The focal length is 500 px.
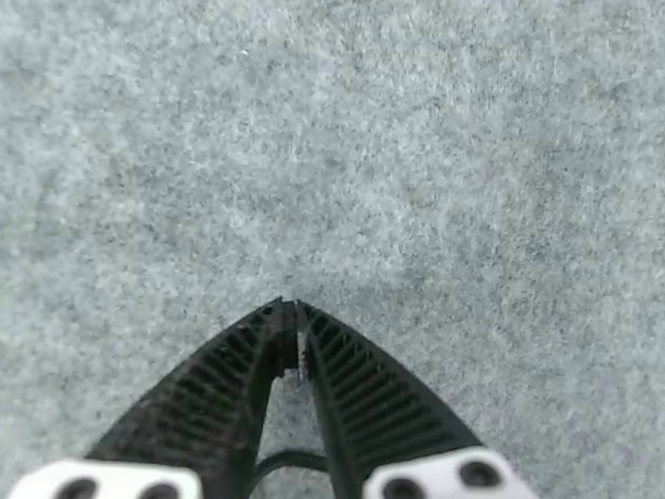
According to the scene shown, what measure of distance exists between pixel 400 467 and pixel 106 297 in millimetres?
89

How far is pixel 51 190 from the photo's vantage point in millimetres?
128

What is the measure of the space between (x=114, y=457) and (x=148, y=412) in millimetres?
10

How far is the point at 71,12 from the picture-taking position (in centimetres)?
13.0

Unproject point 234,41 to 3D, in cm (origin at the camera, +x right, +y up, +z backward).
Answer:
(-2.7, 5.7, -13.6)

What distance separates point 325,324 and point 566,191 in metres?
0.084

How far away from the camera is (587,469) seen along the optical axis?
5.80 inches

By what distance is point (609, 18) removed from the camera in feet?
0.500

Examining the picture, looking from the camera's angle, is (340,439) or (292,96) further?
(292,96)

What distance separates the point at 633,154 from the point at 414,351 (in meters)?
0.090

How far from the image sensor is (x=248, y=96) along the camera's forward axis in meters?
0.136

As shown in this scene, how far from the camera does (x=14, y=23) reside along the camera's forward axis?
5.02 inches

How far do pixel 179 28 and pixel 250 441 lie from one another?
106mm

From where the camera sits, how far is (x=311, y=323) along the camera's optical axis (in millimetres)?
119

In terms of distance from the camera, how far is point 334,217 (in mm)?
138

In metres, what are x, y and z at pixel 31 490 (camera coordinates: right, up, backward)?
(-0.043, -0.035, -0.072)

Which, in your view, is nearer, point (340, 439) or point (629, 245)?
point (340, 439)

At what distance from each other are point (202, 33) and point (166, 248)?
59 mm

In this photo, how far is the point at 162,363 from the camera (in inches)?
5.15

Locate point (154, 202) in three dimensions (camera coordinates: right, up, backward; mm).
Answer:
(-47, 12, -131)

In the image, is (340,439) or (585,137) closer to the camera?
(340,439)
